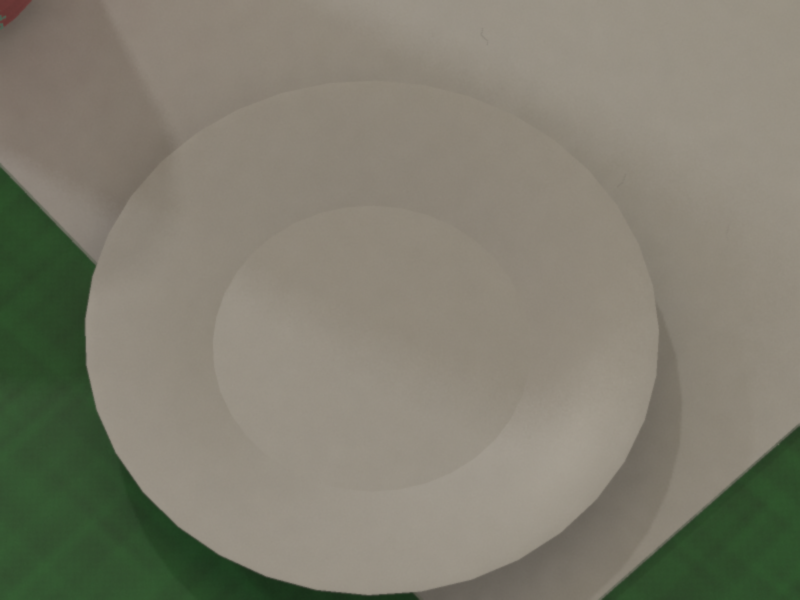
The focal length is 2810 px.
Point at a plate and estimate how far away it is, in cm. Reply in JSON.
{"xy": [371, 337], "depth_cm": 79.1}
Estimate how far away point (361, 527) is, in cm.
75.8
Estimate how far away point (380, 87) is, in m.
0.815
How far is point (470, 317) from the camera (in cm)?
79.5
